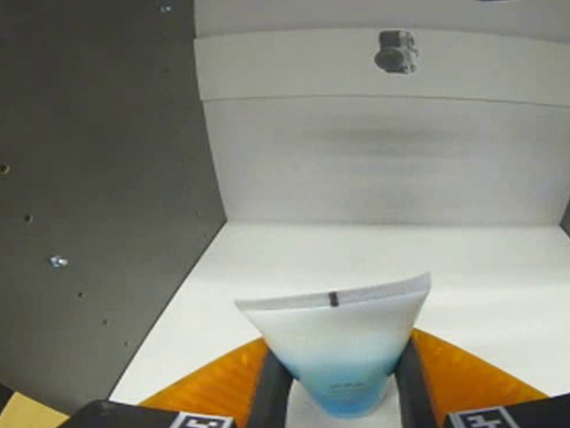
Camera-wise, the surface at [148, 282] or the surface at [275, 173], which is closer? surface at [148, 282]
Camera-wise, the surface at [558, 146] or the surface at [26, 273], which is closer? surface at [26, 273]
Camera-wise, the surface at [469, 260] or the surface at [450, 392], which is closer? surface at [450, 392]
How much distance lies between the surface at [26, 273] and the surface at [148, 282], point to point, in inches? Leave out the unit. 4.7
